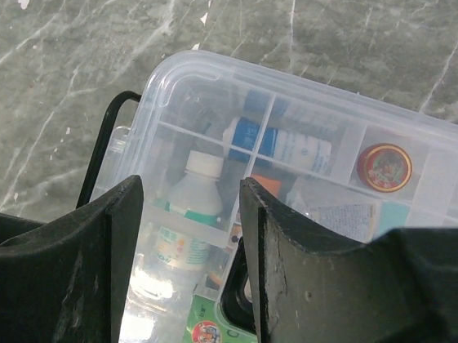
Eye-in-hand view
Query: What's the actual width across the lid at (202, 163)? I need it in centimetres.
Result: 1.0 centimetres
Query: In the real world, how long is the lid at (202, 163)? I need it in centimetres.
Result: 1.7 centimetres
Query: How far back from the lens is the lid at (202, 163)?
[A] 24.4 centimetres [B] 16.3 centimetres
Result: B
